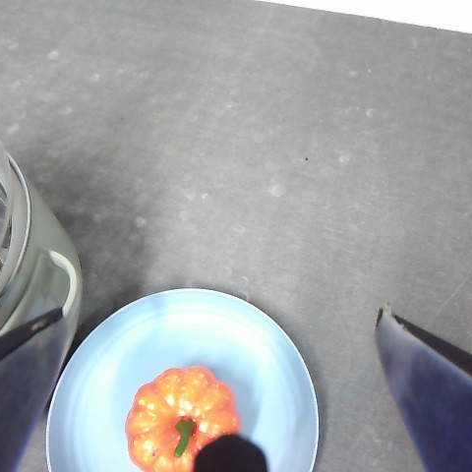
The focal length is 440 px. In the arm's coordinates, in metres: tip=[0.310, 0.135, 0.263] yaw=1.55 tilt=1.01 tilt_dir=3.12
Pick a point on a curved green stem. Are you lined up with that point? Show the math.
Curved green stem: at (186, 427)
Where the gripper would land if it went straight down: (217, 465)
Error right in the picture ≈ -0.021 m
Error up in the picture ≈ 0.013 m
Picture right, in the arm's axes = (cos(yaw), sin(yaw)) = (cos(1.55), sin(1.55)) = (0.021, 1.000)
Picture up, in the arm's axes = (-sin(yaw), cos(yaw)) = (-1.000, 0.021)
Move = error right × picture right + error up × picture up = -0.021 × (0.021, 1.000) + 0.013 × (-1.000, 0.021) = (-0.013, -0.021) m
Goal = tip + move = (0.310, 0.135) + (-0.013, -0.021) = (0.297, 0.114) m
Distance to move = √((-0.013)² + (-0.021)²) = 0.025 m
Lined up (within 0.02 m)? 0.025 ≥ 0.02, so no
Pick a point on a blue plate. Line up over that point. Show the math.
Blue plate: at (186, 326)
Where the gripper would land if it went straight down: (217, 465)
Error right in the picture ≈ -0.029 m
Error up in the picture ≈ 0.106 m
Picture right, in the arm's axes = (cos(yaw), sin(yaw)) = (cos(1.55), sin(1.55)) = (0.021, 1.000)
Picture up, in the arm's axes = (-sin(yaw), cos(yaw)) = (-1.000, 0.021)
Move = error right × picture right + error up × picture up = -0.029 × (0.021, 1.000) + 0.106 × (-1.000, 0.021) = (-0.107, -0.027) m
Goal = tip + move = (0.310, 0.135) + (-0.107, -0.027) = (0.203, 0.108) m
Distance to move = √((-0.107)² + (-0.027)²) = 0.110 m
Lined up already (within 0.02 m)? 0.110 ≥ 0.02, so no
